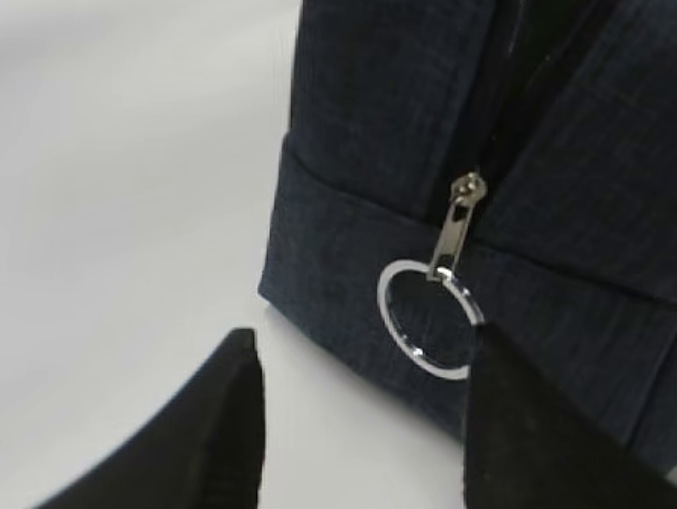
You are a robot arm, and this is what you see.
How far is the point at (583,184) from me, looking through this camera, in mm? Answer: It's roughly 136 mm from the lens.
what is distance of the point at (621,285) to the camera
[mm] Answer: It's roughly 149 mm from the lens.
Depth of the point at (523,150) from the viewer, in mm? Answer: It's about 137 mm away.
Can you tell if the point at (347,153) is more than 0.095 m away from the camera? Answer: yes
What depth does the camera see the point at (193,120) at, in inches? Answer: Looks like 12.0 in.
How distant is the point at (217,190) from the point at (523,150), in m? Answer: 0.163 m
